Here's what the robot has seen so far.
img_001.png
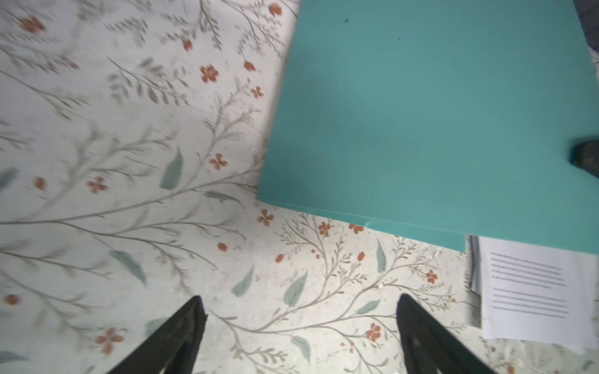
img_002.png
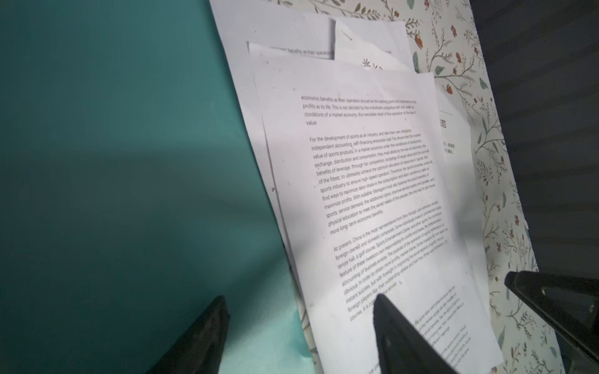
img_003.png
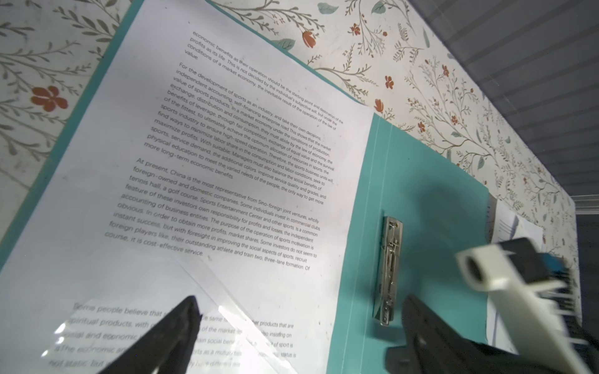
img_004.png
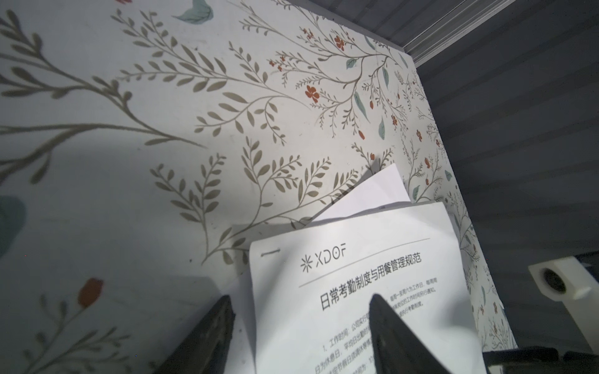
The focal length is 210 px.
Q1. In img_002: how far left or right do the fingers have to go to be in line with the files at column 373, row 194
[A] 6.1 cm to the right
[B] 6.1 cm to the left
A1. [A]

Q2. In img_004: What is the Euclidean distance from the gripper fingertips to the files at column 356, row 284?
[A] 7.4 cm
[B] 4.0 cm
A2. [A]

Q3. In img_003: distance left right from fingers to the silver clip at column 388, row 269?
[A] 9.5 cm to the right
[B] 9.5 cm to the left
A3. [A]

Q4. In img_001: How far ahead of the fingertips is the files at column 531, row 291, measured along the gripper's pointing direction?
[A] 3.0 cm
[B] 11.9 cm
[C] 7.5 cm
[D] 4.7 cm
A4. [B]

